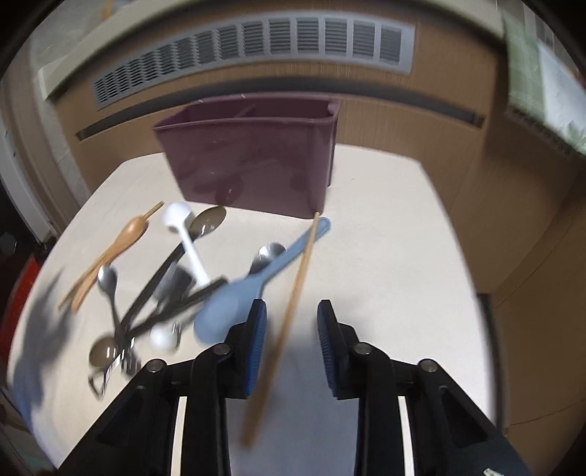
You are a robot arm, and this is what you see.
### How far from the camera would you say the surface at (132, 147) is (centimetres)? Round it. Use a full sentence.
The depth of the surface at (132, 147) is 36 cm.

### How far is the surface at (485, 240) from where the picture was taken (centimetres)? Round it. Use a full sentence.
The surface at (485, 240) has a depth from the camera of 41 cm.

### From the camera, how far is the surface at (336, 381) (centimetres)? Round it. Use a full sentence.
The surface at (336, 381) sits 7 cm from the camera.

### Looking at this photo, what's the depth of the surface at (394, 320) (centimetres)? Round it. Use a full sentence.
Along the camera's viewing axis, the surface at (394, 320) is 16 cm out.

### I'm wondering how far the surface at (445, 315) is from the surface at (132, 147). I need it in centimetres. Round it. Use a full sentence.
Measured in 3D, the distance from the surface at (132, 147) to the surface at (445, 315) is 58 cm.

### Could you tell me how far apart the surface at (336, 381) and the surface at (485, 240) really are (centimetres)? Round it. Use a full sentence.
The segment joining the surface at (336, 381) and the surface at (485, 240) has a length of 58 cm.

